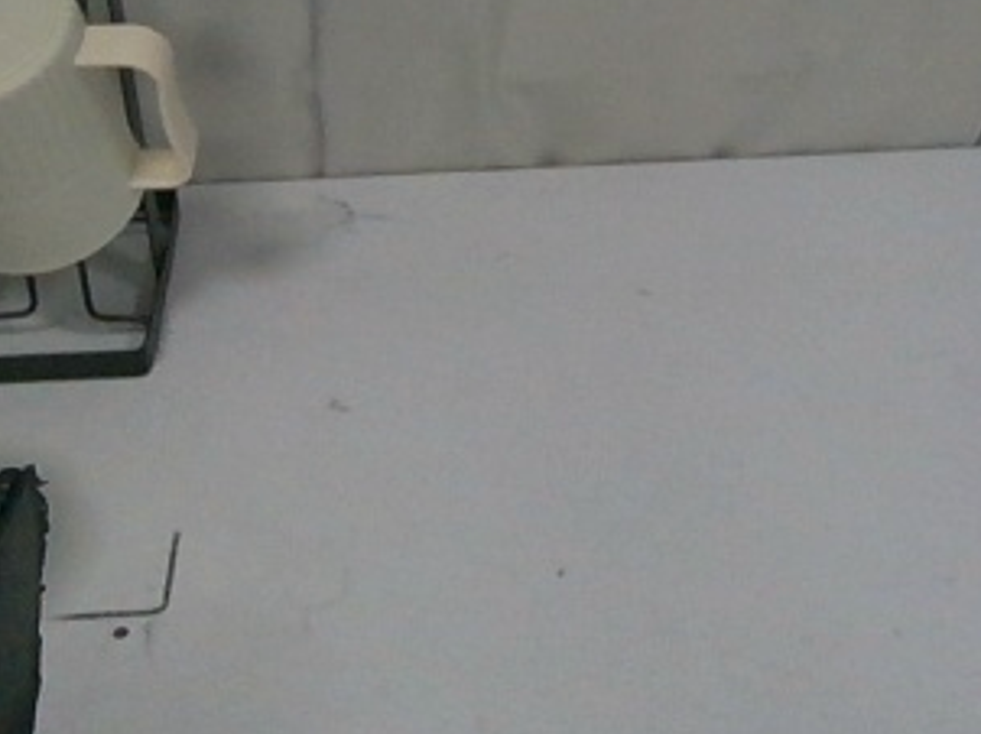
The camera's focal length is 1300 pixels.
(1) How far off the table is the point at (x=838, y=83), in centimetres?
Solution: 4.6 cm
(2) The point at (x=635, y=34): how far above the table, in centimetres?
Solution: 7.9 cm
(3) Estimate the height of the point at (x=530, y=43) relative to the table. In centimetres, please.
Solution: 7.7 cm
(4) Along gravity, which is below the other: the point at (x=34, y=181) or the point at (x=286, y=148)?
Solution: The point at (x=286, y=148)
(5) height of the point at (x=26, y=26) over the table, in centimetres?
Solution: 15.6 cm
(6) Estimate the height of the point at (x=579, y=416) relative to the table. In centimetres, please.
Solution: 0.0 cm
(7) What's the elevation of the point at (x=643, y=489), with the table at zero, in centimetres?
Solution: 0.0 cm
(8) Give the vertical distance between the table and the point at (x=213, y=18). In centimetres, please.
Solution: 9.6 cm
